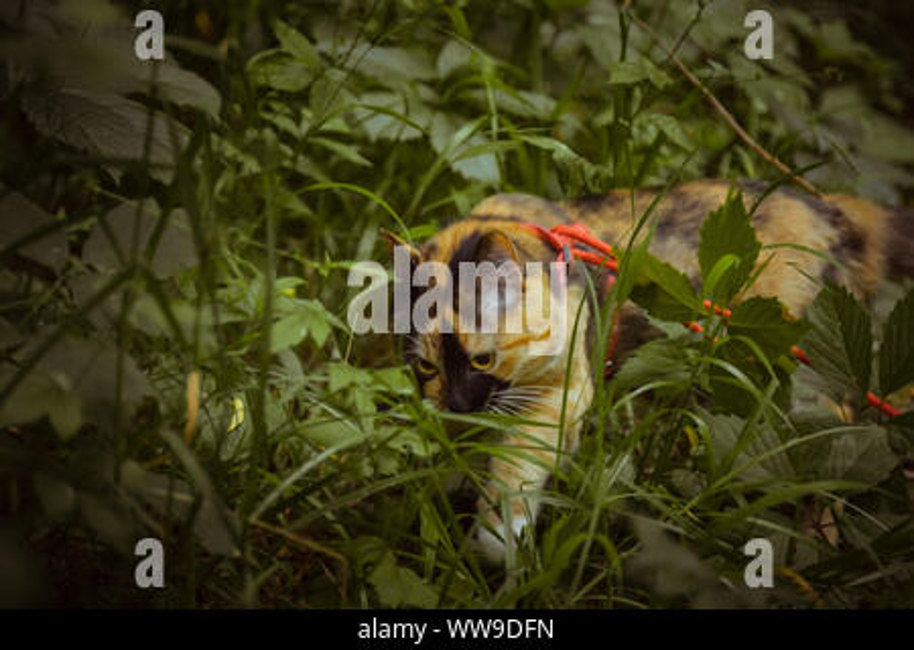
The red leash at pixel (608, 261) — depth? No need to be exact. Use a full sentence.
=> The red leash at pixel (608, 261) has a depth from the camera of 26 in.
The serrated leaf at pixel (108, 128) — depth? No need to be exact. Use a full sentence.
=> The serrated leaf at pixel (108, 128) has a depth from the camera of 23 in.
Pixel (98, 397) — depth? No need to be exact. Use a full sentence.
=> Pixel (98, 397) has a depth from the camera of 19 in.
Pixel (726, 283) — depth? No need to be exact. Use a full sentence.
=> Pixel (726, 283) has a depth from the camera of 24 in.
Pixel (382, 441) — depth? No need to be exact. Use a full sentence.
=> Pixel (382, 441) has a depth from the camera of 22 in.
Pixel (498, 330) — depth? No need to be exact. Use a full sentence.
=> Pixel (498, 330) has a depth from the camera of 27 in.
